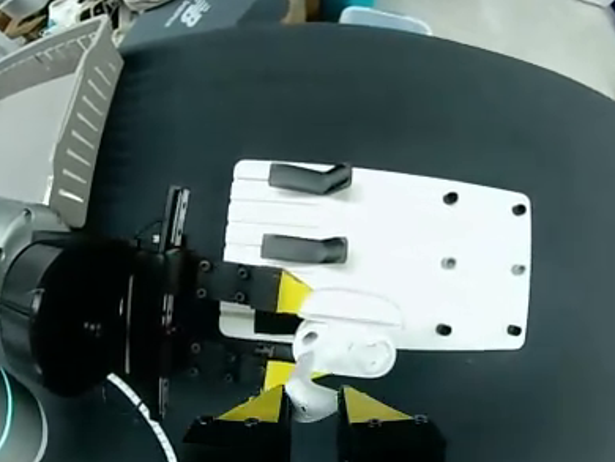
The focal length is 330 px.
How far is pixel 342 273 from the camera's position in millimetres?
285

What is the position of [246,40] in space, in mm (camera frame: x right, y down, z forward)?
(-70, -221, 334)

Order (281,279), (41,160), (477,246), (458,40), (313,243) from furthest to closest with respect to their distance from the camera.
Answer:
1. (458,40)
2. (41,160)
3. (477,246)
4. (313,243)
5. (281,279)

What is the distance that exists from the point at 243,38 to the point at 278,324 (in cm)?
31.3

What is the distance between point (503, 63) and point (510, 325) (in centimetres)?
31.5

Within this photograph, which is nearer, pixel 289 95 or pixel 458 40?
pixel 289 95

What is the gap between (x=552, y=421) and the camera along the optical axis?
10.39 inches

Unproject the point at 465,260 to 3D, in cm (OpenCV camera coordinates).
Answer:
(14.7, 2.6, 28.4)

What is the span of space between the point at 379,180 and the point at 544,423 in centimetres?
33.9

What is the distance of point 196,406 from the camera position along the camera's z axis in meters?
0.277

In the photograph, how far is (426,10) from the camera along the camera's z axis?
47.48 inches

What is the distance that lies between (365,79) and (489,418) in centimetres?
38.0

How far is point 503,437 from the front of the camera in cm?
26.5

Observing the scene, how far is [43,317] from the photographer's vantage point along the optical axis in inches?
3.60

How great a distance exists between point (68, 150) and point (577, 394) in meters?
0.626

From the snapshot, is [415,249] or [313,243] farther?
[415,249]

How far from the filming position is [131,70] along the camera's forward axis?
334 mm

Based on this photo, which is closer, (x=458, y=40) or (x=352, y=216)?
(x=352, y=216)

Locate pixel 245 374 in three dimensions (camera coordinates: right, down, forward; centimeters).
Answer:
(-3.3, 7.4, 15.9)

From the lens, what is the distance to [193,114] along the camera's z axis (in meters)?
0.320

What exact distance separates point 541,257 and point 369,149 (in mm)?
217

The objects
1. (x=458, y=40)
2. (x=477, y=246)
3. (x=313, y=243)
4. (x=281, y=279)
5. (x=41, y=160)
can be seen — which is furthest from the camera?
(x=458, y=40)

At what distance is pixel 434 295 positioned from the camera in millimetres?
280
